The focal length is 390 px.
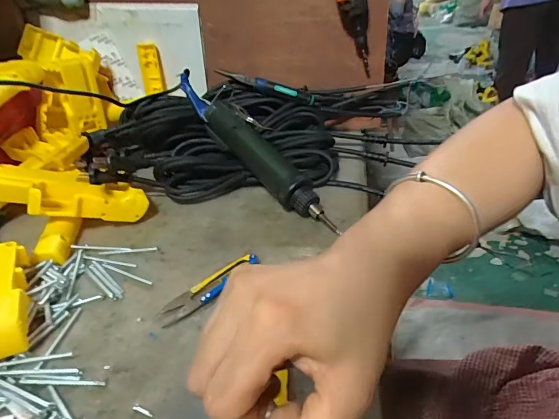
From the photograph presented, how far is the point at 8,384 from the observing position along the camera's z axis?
0.894 feet

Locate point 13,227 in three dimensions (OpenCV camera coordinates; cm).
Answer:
(-32.0, 2.1, 46.5)

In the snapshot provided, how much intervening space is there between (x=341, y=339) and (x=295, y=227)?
0.833ft

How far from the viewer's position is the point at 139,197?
45.6cm

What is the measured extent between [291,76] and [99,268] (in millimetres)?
454

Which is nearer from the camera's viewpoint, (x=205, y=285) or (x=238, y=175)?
(x=205, y=285)

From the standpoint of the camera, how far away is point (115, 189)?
47.9cm

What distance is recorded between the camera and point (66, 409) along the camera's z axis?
0.256 meters

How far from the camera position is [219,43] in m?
0.610

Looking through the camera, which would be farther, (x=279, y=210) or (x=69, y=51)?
(x=69, y=51)

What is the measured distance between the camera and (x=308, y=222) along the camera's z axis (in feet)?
1.393

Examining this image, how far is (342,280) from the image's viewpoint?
192 millimetres

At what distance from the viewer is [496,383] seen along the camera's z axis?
1.304ft

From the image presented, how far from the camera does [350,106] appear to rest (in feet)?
2.053

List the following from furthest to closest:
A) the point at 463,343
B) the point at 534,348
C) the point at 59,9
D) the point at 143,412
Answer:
the point at 463,343 > the point at 59,9 > the point at 534,348 > the point at 143,412

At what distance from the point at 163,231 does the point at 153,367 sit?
176mm

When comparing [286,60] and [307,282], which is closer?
[307,282]

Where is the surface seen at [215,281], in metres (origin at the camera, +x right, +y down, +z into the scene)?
(-0.058, 0.066, 0.350)

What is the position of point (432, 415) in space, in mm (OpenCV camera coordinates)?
(154, 207, 387)

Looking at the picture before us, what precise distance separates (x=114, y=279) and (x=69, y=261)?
56mm

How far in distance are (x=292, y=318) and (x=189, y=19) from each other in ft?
1.780

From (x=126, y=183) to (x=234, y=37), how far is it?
0.288 m

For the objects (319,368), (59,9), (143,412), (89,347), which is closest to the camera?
(319,368)
